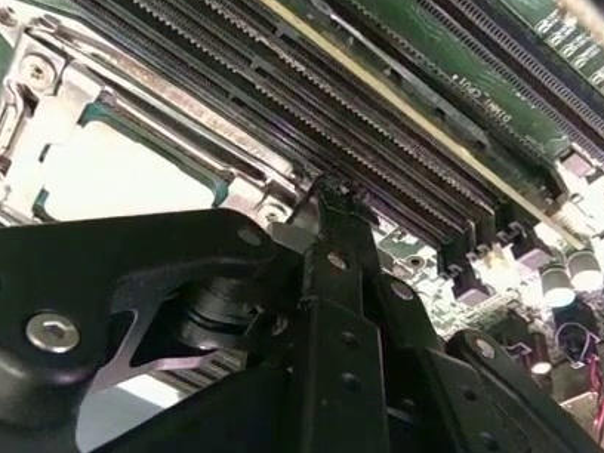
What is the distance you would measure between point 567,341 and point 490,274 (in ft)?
0.134

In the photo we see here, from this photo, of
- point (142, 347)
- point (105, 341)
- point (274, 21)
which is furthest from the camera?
point (274, 21)

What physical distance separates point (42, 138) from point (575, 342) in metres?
0.158

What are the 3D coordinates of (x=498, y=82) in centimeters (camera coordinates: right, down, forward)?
(4.5, -3.3, 13.5)

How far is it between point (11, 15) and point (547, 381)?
0.189 metres

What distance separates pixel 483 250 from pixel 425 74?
1.86 inches

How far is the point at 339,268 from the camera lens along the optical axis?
12.0cm

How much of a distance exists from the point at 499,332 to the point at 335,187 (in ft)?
0.250

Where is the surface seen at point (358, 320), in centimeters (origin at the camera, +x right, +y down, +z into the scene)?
(0.9, 1.6, 9.7)

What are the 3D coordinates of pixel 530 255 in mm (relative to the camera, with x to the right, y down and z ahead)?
(55, 7, 143)

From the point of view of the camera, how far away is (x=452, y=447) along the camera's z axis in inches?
3.12

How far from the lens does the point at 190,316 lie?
10.9 centimetres

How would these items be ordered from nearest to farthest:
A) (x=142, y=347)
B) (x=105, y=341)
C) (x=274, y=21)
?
(x=105, y=341)
(x=142, y=347)
(x=274, y=21)

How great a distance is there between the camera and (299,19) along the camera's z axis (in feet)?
0.412

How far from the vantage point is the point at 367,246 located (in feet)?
0.454

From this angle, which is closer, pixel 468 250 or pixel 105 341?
pixel 105 341

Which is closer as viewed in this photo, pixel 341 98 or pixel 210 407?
pixel 210 407

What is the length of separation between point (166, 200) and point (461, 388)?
0.100 meters

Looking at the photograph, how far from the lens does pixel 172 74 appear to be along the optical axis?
5.61 inches

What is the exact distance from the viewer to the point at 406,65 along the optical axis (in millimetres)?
135

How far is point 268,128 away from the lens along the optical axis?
14.9cm

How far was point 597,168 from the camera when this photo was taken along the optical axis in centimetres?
14.6

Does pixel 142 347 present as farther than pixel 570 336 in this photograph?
No
